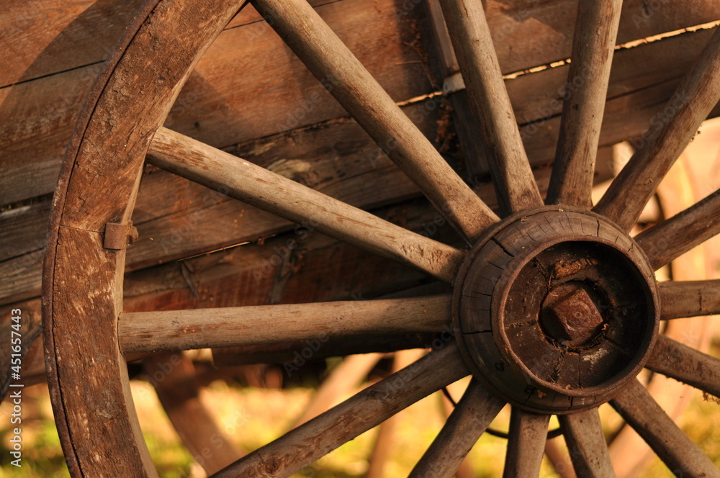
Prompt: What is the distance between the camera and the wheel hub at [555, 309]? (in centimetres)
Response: 68.1 cm

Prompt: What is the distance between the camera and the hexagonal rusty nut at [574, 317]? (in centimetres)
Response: 67.9 cm

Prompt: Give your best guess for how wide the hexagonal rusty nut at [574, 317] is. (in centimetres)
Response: 5.6 cm

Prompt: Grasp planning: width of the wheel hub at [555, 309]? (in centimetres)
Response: 19.9 cm

